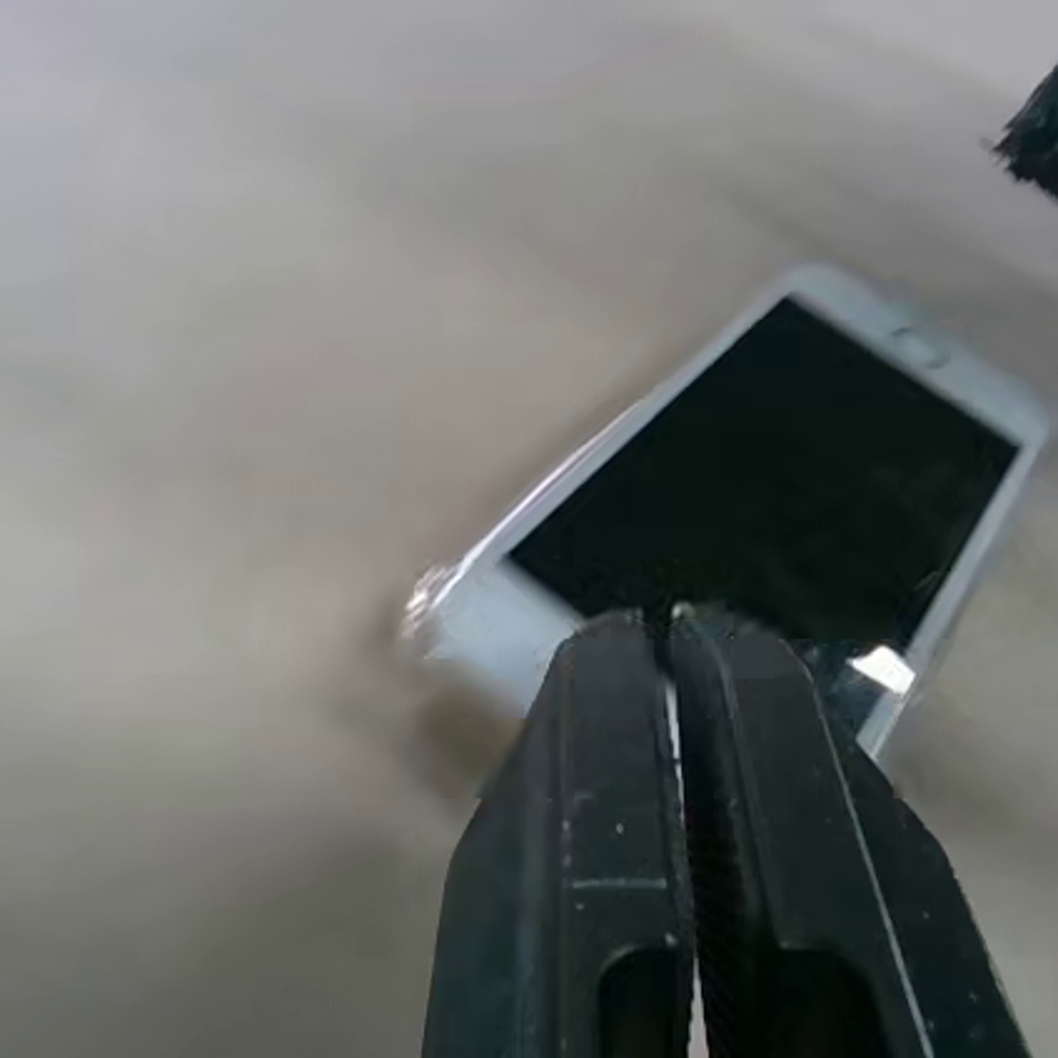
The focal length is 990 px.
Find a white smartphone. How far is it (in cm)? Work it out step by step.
Pixel: (819, 475)
Edge pixels: (596, 437), (931, 655)
Size in the image = sqrt((931 - 596)^2 + (655 - 437)^2) = 400 px
Physical size ≈ 5.9 cm
Depth = focal length * physical size / size in the image = 990 * 5.9 / 400 = 14.6 cm
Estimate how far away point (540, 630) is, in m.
0.124
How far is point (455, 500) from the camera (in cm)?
13.8
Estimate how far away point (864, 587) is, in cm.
14.3
